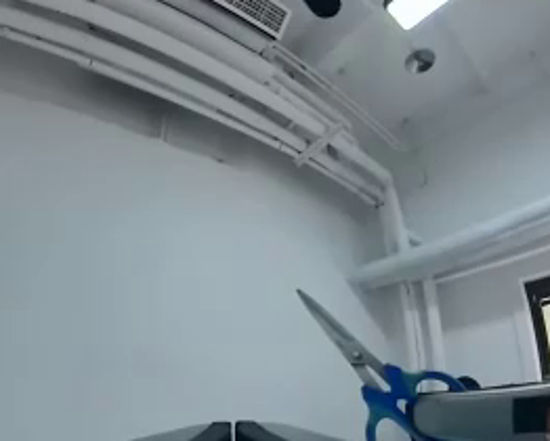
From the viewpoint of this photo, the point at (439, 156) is 2540 millimetres away.
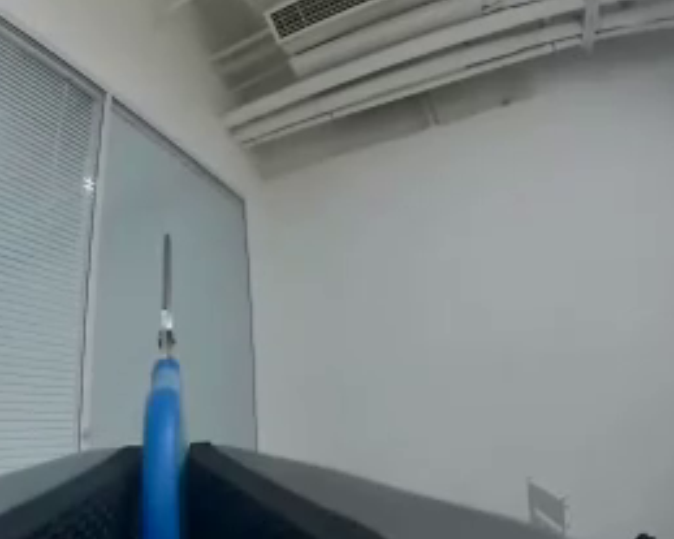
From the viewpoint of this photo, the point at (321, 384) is 2060 millimetres away.
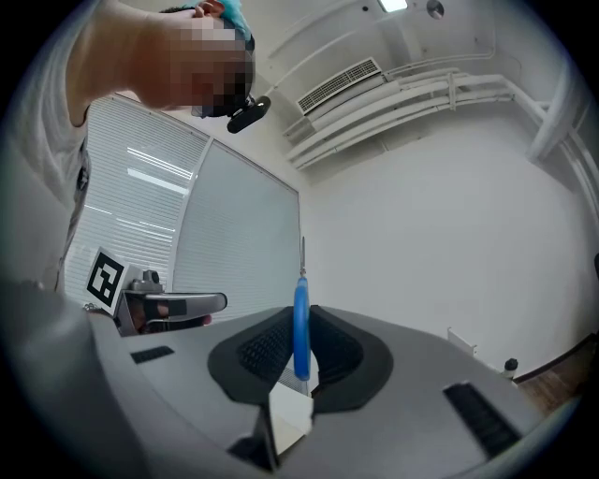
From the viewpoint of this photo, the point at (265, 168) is 1262 millimetres away.
